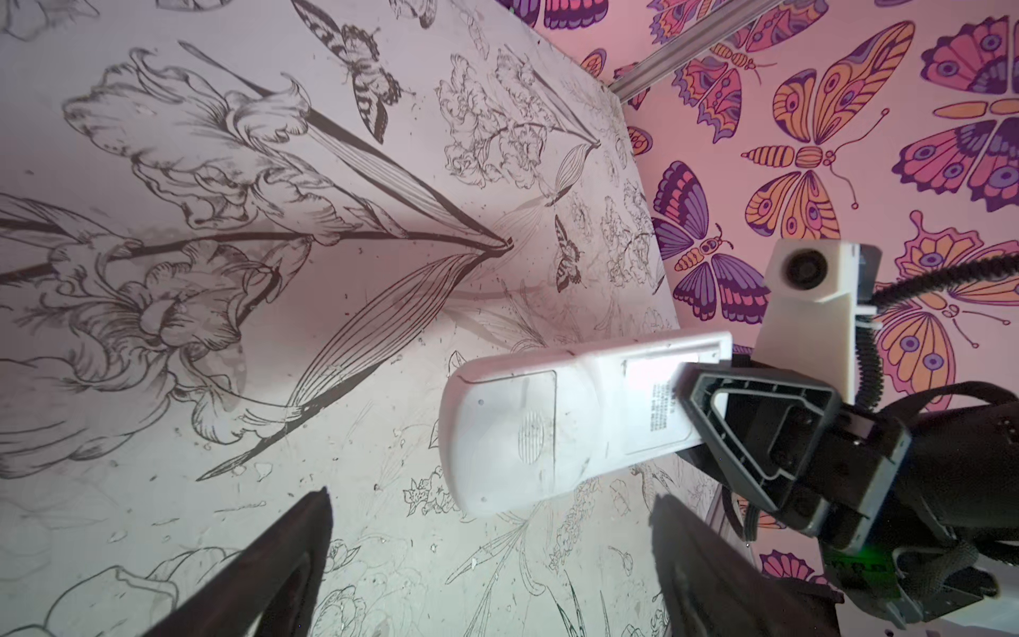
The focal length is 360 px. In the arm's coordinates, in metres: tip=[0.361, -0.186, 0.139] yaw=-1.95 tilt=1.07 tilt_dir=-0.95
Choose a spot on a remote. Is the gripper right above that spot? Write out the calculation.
Remote: at (551, 425)
Spot straight below the gripper: (305, 492)
Offset right in the picture ≈ 0.043 m
Offset up in the picture ≈ 0.025 m
Picture right, in the arm's axes = (cos(yaw), sin(yaw)) = (cos(-1.95), sin(-1.95)) = (-0.370, -0.929)
Picture up, in the arm's axes = (-sin(yaw), cos(yaw)) = (0.929, -0.370)
Move = offset right × picture right + offset up × picture up = 0.043 × (-0.370, -0.929) + 0.025 × (0.929, -0.370) = (0.007, -0.049) m
Goal = tip + move = (0.361, -0.186) + (0.007, -0.049) = (0.368, -0.235) m
Distance to move = √(0.007² + (-0.049)²) = 0.049 m
Lined up (within 0.02 m)? 0.049 ≥ 0.02, so no
